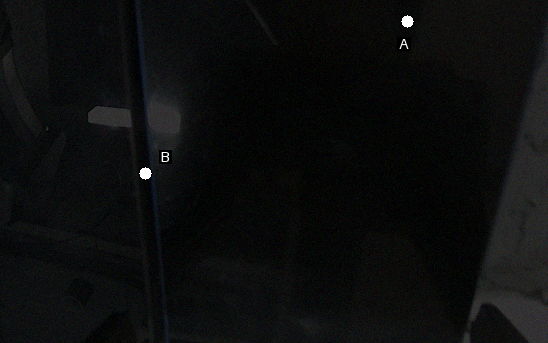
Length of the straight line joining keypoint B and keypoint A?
around 6.0 cm
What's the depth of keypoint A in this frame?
around 6.9 cm
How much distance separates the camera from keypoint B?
around 9.3 cm
